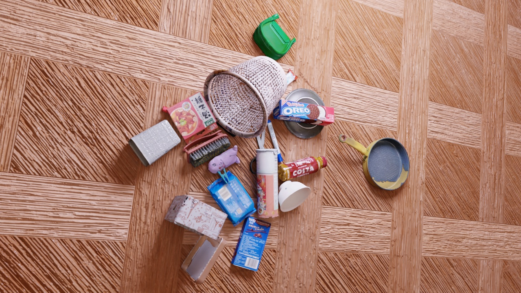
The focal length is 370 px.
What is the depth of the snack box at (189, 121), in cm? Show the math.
Opposite edges: (181, 101), (201, 136)
True size across the line of sight: about 12.3 cm
Apparent size = sqrt((201 - 181)^2 + (136 - 101)^2) = 40 px
Depth = focal length * true size / apparent size = 370 * 12.3 / 40 = 113.8 cm
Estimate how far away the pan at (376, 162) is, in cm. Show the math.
Opposite edges: (343, 134), (383, 188)
True size across the line of sight: about 24.5 cm
Apparent size = sqrt((383 - 343)^2 + (188 - 134)^2) = 67 px
Depth = focal length * true size / apparent size = 370 * 24.5 / 67 = 135.3 cm
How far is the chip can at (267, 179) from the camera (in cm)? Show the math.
Opposite edges: (267, 148), (267, 218)
True size across the line of sight: about 22.0 cm
Apparent size = 218 - 148 = 70 px
Depth = focal length * true size / apparent size = 370 * 22.0 / 70 = 116.3 cm
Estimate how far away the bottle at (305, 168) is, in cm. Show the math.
Opposite edges: (278, 173), (326, 160)
True size across the line of sight: about 17.1 cm
Apparent size = sqrt((326 - 278)^2 + (173 - 160)^2) = 50 px
Depth = focal length * true size / apparent size = 370 * 17.1 / 50 = 126.5 cm
